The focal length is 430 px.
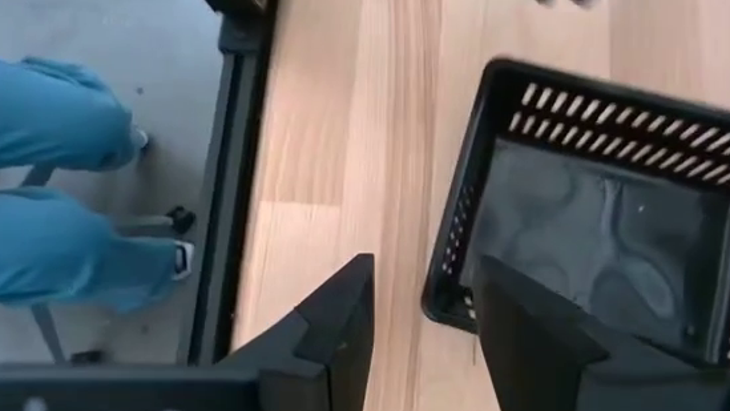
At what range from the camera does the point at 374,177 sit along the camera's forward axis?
23.2cm

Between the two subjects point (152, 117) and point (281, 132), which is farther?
point (152, 117)

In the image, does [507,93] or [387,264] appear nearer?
[507,93]

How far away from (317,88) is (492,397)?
0.19m

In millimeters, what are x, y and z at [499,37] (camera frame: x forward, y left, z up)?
(239, -76, 95)

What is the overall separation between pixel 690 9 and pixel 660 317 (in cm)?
17.0

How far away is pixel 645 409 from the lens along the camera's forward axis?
4.6cm

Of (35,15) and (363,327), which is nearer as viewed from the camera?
(363,327)

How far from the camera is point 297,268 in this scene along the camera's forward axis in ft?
0.75

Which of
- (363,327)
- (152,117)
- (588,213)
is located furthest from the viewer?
(152,117)

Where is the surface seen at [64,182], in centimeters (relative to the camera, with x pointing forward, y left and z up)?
(112.9, 76.8, 5.8)

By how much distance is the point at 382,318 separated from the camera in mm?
219

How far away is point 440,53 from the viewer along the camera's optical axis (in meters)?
0.24

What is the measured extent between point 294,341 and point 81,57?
4.737 feet

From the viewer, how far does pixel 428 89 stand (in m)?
0.24

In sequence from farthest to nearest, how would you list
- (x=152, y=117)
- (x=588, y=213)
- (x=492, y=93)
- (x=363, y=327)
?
1. (x=152, y=117)
2. (x=588, y=213)
3. (x=492, y=93)
4. (x=363, y=327)

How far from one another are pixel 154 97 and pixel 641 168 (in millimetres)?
1207

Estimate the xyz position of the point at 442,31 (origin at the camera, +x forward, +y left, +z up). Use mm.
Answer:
(244, -45, 100)

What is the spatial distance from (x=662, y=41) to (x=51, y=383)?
290mm

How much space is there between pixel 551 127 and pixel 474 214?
0.06 metres

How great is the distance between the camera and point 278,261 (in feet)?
0.76

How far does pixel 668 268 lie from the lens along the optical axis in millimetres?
208

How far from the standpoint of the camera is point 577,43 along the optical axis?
234 millimetres
